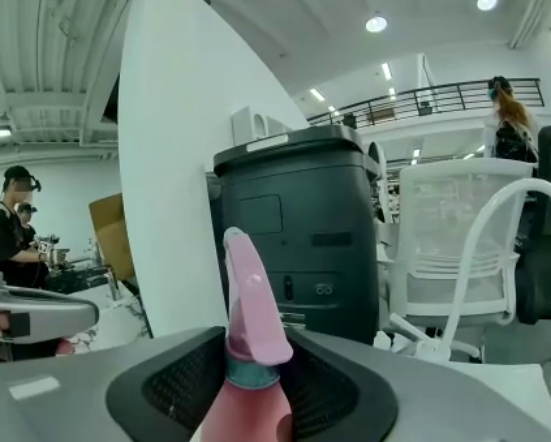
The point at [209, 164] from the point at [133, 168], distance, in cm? Approx. 25.9 centimeters.
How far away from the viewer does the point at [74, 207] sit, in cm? Approx. 242.0 centimeters.
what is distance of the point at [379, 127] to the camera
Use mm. Approx. 4818 millimeters.
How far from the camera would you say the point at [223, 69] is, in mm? Approx. 1869 millimeters.
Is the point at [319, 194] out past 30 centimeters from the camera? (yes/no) Yes.
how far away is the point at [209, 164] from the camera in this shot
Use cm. Approx. 67.6 centimeters.
